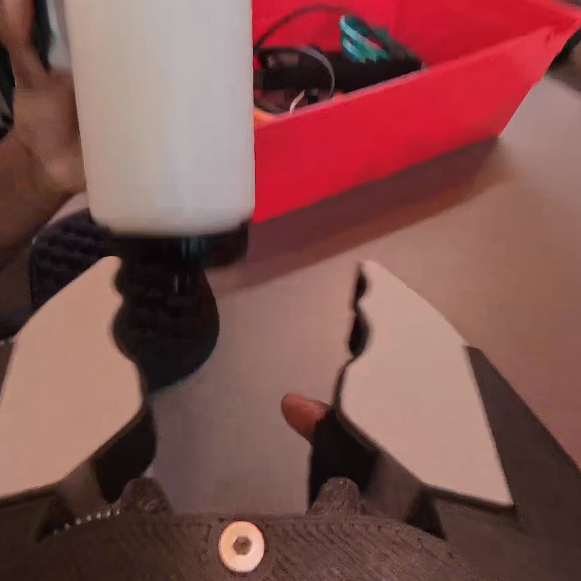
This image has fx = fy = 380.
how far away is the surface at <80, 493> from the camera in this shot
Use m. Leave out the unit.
0.059
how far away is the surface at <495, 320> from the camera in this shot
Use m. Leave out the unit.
0.285
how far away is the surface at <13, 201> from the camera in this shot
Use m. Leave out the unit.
0.234
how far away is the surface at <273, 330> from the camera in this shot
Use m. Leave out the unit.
0.275
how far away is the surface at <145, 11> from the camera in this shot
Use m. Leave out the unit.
0.113
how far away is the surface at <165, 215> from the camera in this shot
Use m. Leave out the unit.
0.134
